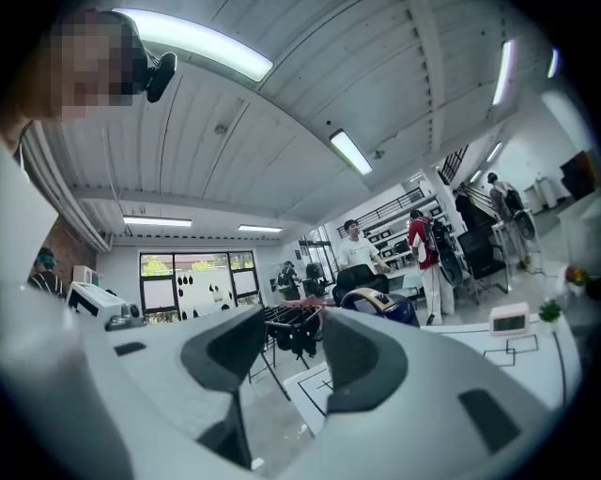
For the log: distance between pixel x=206, y=277 and pixel x=223, y=253 in m? Number only.
0.91

How far does pixel x=301, y=217 sit from pixel x=234, y=189 in m? Number only.
2.19

At what distance from the camera does pixel x=301, y=217 appear in m? Number only.
4.07

How far would I have to move to get from pixel x=287, y=149 to pixel x=307, y=311 in a straight line in m? Number only.
2.06

In this image, which is closer: pixel x=206, y=277 or pixel x=223, y=253?
pixel x=206, y=277

Estimate the distance from the camera to pixel x=307, y=311. (in m) Number only.
1.29

Which is the more faraway one, pixel x=234, y=189 or pixel x=287, y=149?
pixel x=234, y=189

